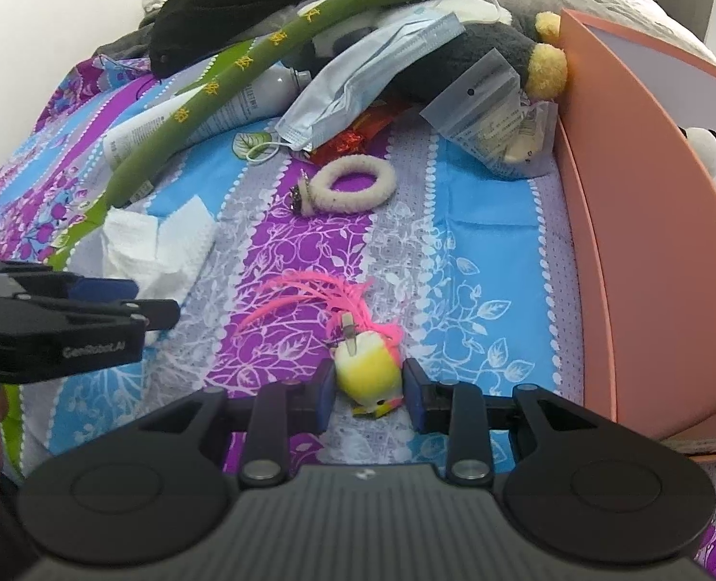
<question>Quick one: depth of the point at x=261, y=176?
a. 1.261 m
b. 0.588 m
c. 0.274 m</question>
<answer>c</answer>
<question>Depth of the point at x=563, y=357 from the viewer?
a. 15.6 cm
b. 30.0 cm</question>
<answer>a</answer>
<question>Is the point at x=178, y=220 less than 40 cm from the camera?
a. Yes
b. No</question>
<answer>a</answer>
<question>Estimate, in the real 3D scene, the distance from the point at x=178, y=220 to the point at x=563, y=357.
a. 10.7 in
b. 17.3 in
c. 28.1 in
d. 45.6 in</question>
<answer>a</answer>
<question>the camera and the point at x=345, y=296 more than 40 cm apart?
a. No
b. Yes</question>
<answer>a</answer>
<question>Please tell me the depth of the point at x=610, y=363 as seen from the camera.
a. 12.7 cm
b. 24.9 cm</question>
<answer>a</answer>
